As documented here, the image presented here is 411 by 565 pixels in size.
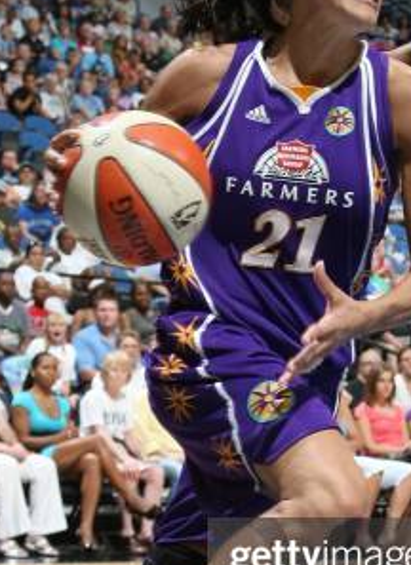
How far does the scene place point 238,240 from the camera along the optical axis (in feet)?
10.4

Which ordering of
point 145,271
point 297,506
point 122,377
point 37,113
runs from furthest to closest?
point 37,113 → point 145,271 → point 122,377 → point 297,506

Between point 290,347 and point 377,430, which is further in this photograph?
point 377,430

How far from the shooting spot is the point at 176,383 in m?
3.11

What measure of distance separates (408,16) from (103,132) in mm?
20677

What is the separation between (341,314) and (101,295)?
8.44 meters

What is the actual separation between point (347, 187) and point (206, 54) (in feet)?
1.42

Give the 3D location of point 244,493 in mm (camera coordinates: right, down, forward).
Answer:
(79, 427, 3109)

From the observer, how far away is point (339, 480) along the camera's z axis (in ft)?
9.52

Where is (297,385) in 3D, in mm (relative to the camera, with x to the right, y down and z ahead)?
(183, 204, 3059)

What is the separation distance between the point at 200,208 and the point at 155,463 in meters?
7.18

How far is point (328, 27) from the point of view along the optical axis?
3271 millimetres

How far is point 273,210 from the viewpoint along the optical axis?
314 centimetres

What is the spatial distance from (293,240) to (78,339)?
7798mm

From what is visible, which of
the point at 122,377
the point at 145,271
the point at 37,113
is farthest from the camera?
the point at 37,113

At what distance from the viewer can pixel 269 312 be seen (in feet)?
10.3

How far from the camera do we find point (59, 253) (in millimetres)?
12385

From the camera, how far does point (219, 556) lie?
123 inches

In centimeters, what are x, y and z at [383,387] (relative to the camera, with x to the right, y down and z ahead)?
(122, 72, 1058)

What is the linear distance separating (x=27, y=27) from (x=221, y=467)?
1449cm

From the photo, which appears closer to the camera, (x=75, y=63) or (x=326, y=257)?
(x=326, y=257)

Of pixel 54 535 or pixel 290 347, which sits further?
pixel 54 535

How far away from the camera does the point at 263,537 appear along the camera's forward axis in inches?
116
